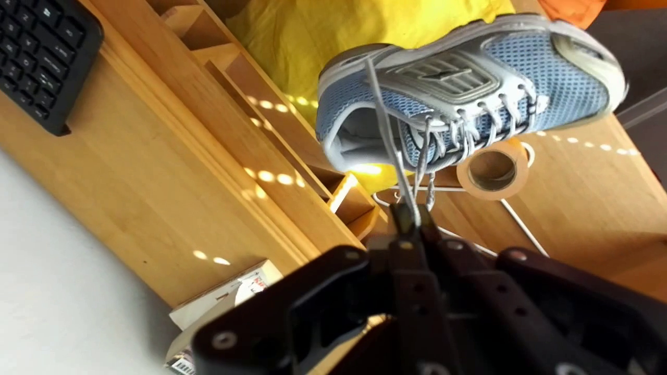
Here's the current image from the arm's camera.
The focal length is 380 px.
Depth-wise, which is further back, pixel <298, 168> or pixel <262, 200>? -> Pixel <298, 168>.
Please report the distance between the lens and pixel <624, 199>. Round it. -> 0.67 m.
Estimate the distance from the camera to pixel <335, 207>. Round it. -> 0.57 m.
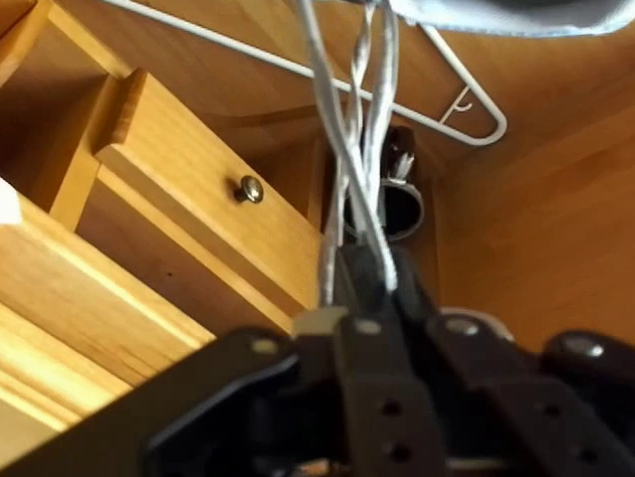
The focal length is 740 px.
Depth-wise, which is further back, pixel <436, 281> or pixel <171, 250>? -> Pixel <436, 281>.
Please report the distance between the lens and pixel <172, 431>. Round it. -> 0.10 m.
Estimate the distance from the camera to pixel <1, 239>. Round it. -> 0.30 m.
